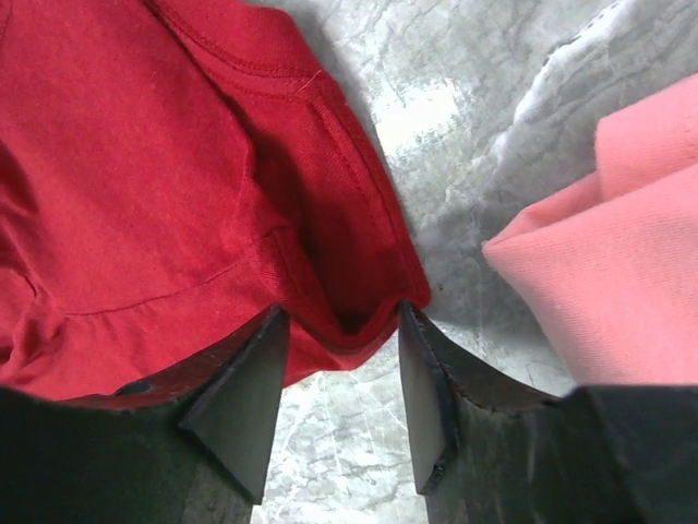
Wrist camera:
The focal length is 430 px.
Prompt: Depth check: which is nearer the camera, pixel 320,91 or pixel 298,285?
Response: pixel 320,91

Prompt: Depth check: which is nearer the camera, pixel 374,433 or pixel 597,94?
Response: pixel 597,94

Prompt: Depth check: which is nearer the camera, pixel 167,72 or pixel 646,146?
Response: pixel 646,146

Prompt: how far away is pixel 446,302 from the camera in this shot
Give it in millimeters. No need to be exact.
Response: 145

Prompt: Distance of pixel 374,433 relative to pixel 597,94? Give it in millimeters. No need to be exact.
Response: 155

